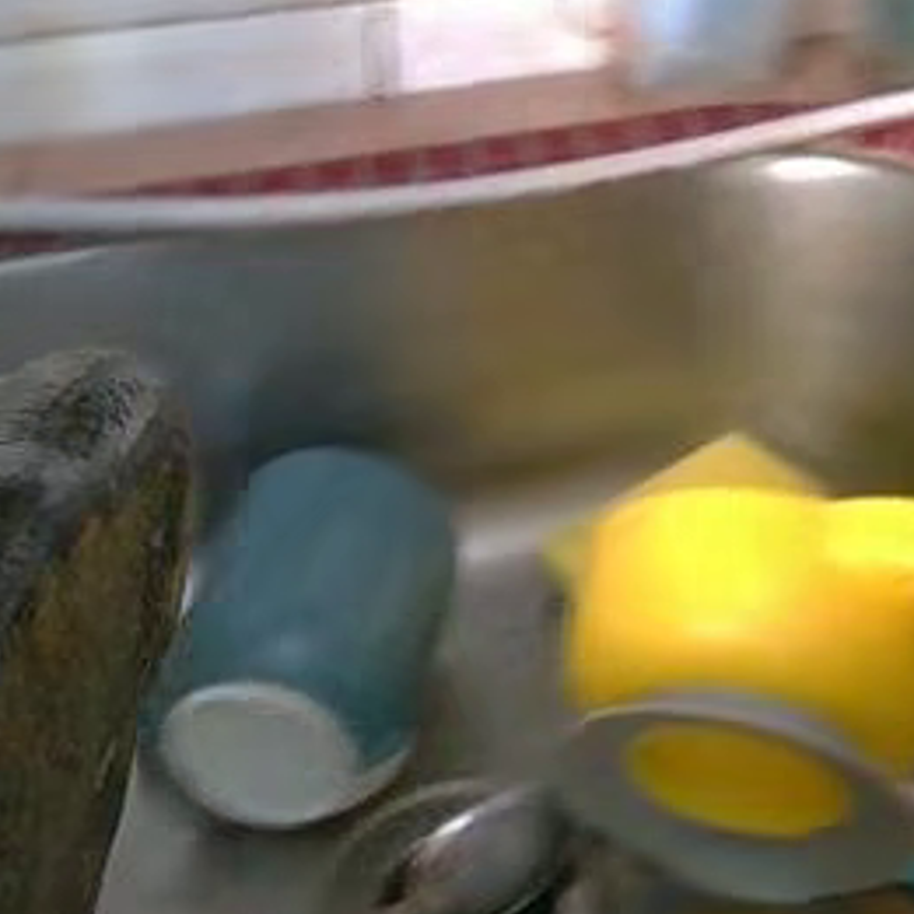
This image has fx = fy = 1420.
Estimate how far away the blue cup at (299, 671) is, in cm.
41.6
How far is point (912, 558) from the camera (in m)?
0.346
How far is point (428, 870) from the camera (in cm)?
40.1
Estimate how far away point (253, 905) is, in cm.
40.0
